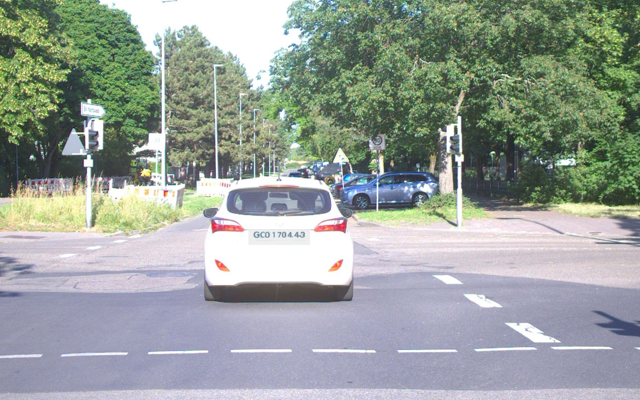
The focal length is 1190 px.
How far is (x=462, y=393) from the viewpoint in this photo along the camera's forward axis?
8.66m

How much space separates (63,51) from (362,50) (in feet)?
101

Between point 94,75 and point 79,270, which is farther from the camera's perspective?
point 94,75

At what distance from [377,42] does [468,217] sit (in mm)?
6646

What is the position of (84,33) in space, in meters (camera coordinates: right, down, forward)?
(-15.79, -11.05, 79.90)

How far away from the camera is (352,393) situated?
852 cm

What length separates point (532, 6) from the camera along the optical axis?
4091 centimetres

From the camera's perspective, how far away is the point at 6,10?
6542cm

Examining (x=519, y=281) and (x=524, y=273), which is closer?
(x=519, y=281)

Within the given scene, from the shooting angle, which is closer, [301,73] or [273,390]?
[273,390]

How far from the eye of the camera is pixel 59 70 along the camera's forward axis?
67.1 metres

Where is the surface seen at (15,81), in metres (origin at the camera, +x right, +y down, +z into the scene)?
(-16.15, -6.27, 63.43)

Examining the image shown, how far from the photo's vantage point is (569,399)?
27.1ft

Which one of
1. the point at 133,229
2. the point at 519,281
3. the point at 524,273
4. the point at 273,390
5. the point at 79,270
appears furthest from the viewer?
the point at 133,229

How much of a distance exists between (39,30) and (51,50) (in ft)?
5.06

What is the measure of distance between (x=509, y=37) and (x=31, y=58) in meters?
33.9

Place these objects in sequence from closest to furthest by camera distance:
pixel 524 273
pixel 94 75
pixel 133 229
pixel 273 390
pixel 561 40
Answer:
pixel 273 390 → pixel 524 273 → pixel 133 229 → pixel 561 40 → pixel 94 75

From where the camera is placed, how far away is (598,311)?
44.8ft

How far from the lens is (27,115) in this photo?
64038mm

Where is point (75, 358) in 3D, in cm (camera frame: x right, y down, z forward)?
(-206, 132, 1006)

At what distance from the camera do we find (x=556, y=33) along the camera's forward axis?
4246 centimetres

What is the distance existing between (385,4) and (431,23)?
3.38 meters

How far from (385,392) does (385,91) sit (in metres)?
30.9
